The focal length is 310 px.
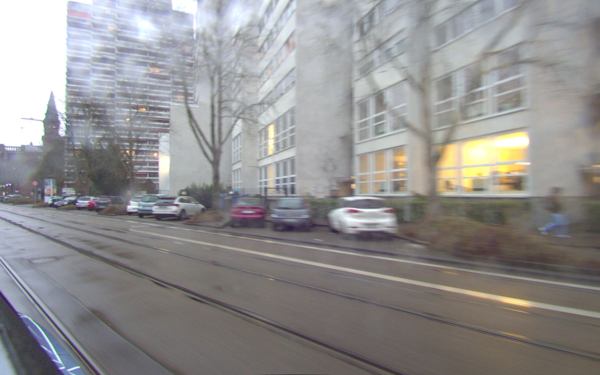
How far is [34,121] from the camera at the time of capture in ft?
102

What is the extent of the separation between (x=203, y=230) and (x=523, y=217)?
44.1 ft

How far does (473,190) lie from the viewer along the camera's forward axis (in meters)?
19.5

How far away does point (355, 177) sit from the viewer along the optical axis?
24.3 m

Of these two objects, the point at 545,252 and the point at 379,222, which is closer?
the point at 545,252

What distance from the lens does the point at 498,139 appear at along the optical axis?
48.3 feet

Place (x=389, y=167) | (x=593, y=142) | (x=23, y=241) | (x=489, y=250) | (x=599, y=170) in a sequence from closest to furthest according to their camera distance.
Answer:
(x=489, y=250)
(x=23, y=241)
(x=599, y=170)
(x=593, y=142)
(x=389, y=167)

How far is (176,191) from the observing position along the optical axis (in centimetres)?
3674

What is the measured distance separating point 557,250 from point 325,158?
708 inches

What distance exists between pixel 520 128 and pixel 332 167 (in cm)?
1015

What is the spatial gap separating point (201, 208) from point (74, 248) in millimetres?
12335

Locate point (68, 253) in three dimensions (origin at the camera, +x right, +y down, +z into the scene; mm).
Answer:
(-5876, 1691, 8070)

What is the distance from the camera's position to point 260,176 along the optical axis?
1306 inches

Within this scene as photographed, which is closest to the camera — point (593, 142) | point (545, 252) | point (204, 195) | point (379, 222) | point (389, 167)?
point (545, 252)

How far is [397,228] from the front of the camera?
9821 mm

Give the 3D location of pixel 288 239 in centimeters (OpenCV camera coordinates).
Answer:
(-24, 180, 1093)

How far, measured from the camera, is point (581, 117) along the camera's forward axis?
14.4 m

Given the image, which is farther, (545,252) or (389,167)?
(389,167)

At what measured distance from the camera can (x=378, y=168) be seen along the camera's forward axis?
23.4 metres

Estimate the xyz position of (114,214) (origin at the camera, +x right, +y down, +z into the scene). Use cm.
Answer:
(-1373, 206, 2364)

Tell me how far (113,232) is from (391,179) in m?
15.0

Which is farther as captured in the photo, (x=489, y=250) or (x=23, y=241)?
(x=23, y=241)

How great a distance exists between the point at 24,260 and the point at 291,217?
8277mm
